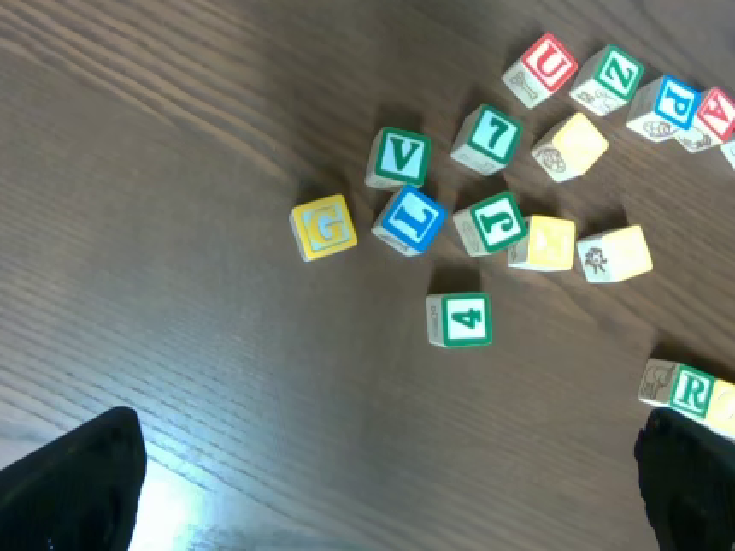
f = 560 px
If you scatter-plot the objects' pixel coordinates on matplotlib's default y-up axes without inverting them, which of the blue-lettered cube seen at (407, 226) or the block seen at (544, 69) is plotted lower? the block
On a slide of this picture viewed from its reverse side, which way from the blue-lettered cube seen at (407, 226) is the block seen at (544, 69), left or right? left
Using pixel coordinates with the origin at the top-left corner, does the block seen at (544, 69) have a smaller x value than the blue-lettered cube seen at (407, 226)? no
